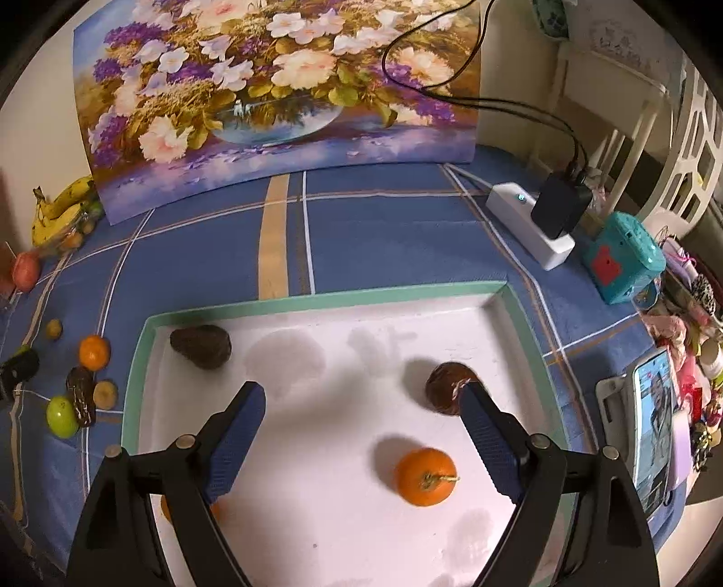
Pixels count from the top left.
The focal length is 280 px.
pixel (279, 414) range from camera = 16.9 cm.
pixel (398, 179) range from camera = 32.2 cm.
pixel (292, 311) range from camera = 19.4 cm.
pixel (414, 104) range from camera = 28.6 cm.
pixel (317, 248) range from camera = 24.4 cm.
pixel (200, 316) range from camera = 18.4 cm.
